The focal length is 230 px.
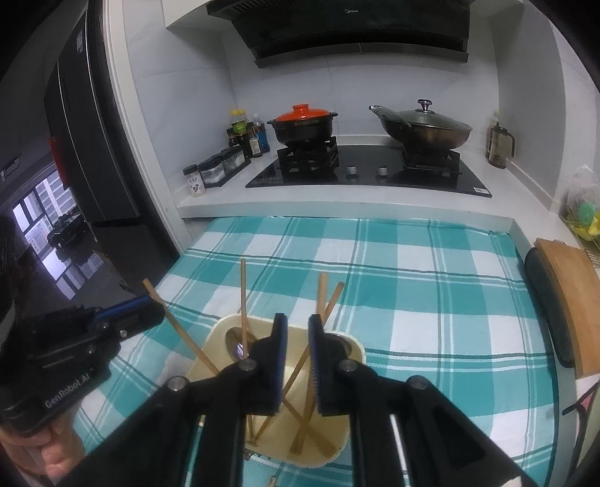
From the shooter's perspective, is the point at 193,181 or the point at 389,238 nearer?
the point at 389,238

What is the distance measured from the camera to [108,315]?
12.1 centimetres

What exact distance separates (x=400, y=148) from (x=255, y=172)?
23.42 inches

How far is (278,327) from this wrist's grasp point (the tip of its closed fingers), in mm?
28

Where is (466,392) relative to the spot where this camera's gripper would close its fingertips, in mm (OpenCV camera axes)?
(233, 146, 81)

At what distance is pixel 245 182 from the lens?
743 millimetres

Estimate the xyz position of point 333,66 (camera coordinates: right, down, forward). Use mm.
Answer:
(160, -814, 709)

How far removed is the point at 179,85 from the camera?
1.935 feet

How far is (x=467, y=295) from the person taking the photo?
32.5 cm

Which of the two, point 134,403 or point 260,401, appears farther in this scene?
point 134,403

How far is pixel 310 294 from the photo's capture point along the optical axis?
0.404m

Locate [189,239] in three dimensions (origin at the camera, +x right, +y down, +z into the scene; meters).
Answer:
(-0.400, -0.073, 0.797)

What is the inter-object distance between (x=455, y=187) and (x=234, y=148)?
0.814 metres

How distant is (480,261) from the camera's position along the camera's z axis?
1.213 ft

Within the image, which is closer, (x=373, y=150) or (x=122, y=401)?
(x=122, y=401)

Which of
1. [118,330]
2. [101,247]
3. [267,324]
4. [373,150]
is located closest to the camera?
[118,330]

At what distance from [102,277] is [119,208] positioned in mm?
1991

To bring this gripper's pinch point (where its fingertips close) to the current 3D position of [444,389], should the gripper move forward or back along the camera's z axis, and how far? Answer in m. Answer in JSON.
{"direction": "forward", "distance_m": 0.097}

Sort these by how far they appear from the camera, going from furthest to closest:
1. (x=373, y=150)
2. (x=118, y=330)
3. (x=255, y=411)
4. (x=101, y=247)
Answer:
1. (x=101, y=247)
2. (x=373, y=150)
3. (x=118, y=330)
4. (x=255, y=411)

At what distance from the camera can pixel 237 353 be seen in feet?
0.824

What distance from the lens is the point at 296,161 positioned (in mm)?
733

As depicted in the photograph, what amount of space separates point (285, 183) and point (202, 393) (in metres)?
0.648

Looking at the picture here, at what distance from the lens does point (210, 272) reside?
500 millimetres

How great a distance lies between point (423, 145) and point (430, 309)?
0.493 metres

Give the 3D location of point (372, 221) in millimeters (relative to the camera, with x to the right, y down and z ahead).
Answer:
(182, -91, 527)

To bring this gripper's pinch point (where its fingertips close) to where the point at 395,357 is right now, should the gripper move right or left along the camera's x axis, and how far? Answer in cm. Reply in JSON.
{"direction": "right", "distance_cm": 14.0}

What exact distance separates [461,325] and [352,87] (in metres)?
0.957
